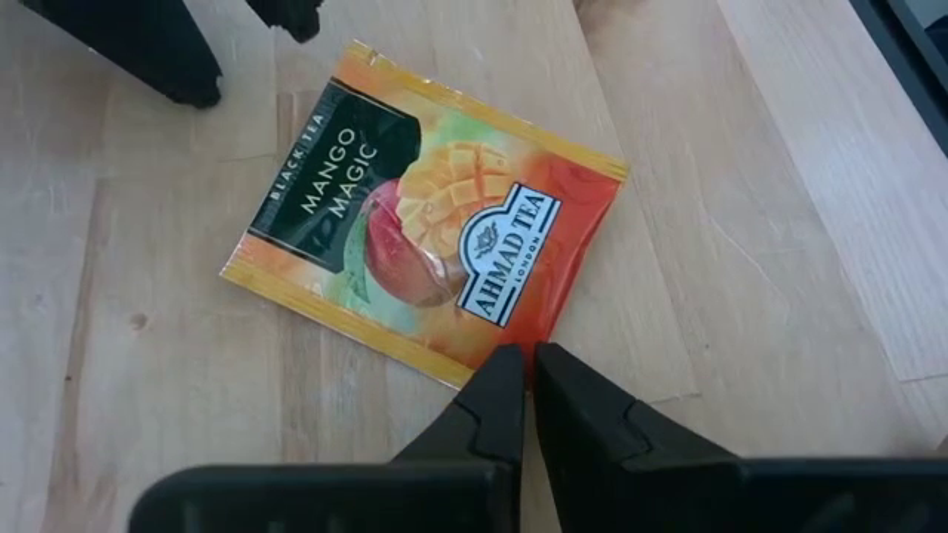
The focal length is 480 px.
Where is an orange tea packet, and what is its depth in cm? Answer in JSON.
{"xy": [416, 237], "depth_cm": 10.2}
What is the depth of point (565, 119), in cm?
11.2
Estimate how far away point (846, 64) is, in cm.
11.9
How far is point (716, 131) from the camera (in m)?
0.112
